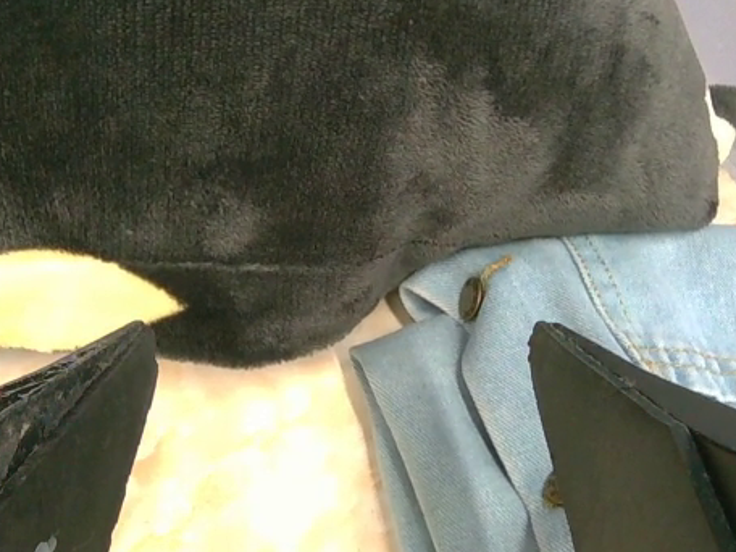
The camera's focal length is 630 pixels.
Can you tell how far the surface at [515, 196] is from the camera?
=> 0.208 meters
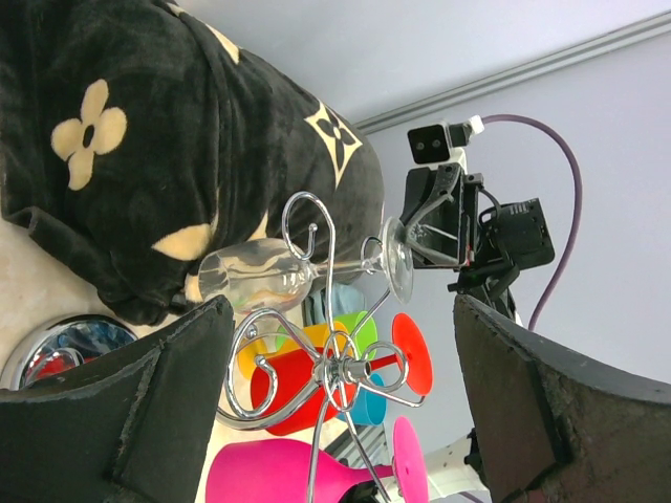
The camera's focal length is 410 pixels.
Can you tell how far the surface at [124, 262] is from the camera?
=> 0.425 meters
